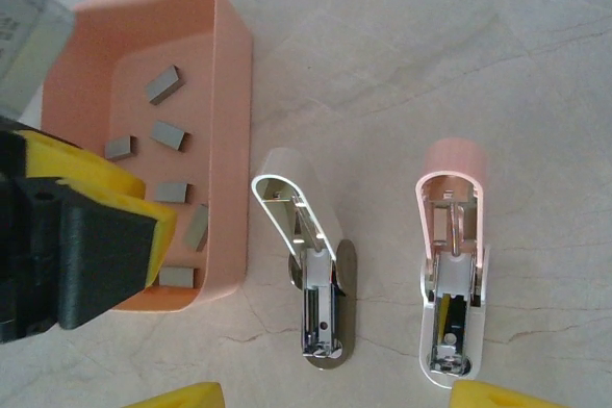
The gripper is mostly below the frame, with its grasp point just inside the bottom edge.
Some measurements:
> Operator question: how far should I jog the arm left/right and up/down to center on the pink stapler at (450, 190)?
Right: 0.038 m / up: 0.031 m.
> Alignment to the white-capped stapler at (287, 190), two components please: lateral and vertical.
Left: 0.018 m / up: 0.022 m.
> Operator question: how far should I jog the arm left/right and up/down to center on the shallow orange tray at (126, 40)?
Left: 0.136 m / up: 0.078 m.
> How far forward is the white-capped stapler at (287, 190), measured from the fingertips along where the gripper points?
Around 0.087 m.
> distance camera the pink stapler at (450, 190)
Around 0.134 m.
